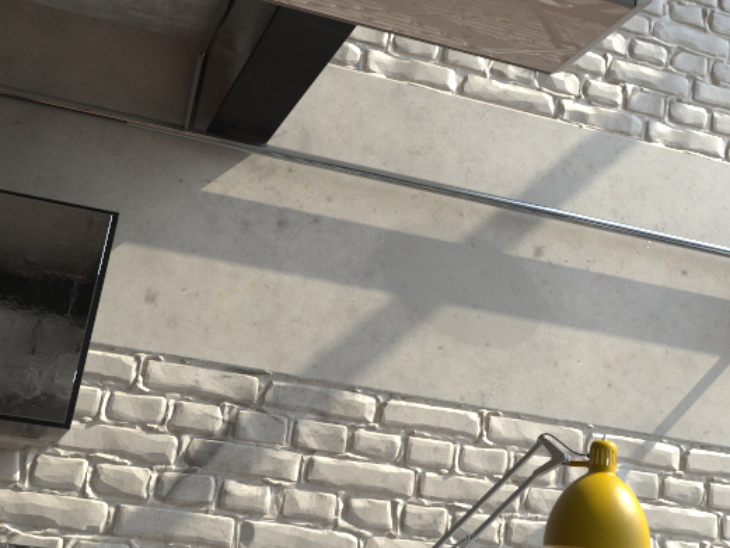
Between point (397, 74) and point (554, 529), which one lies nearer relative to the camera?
point (554, 529)

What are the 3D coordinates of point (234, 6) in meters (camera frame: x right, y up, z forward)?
(-0.30, 0.60, 2.80)

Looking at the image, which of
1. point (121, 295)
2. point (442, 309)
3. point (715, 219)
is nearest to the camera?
point (121, 295)

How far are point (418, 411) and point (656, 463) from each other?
0.65 m

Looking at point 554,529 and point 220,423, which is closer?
point 554,529

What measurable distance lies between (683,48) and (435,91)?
0.79 meters

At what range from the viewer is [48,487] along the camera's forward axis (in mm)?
2788

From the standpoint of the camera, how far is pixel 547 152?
3254mm

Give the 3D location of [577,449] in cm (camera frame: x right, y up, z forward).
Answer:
(53, -43, 313)

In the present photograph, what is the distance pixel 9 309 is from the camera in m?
2.44

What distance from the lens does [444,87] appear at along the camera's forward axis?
10.5 feet

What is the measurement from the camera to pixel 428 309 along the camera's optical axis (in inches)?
121

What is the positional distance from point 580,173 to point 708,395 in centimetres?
67

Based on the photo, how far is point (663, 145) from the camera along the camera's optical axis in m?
3.37

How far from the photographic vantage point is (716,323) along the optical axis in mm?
3304

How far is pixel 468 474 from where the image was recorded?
3041mm

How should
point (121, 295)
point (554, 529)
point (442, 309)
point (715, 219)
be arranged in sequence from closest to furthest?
point (554, 529), point (121, 295), point (442, 309), point (715, 219)

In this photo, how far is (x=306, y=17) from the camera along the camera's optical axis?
227 centimetres

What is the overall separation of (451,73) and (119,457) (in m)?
1.24

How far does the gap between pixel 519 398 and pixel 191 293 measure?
2.75 ft

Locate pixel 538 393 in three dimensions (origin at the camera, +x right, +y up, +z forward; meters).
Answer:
(0.43, -0.29, 3.12)

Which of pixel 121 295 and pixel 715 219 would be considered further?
pixel 715 219

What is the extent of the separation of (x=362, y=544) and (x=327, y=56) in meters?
1.15
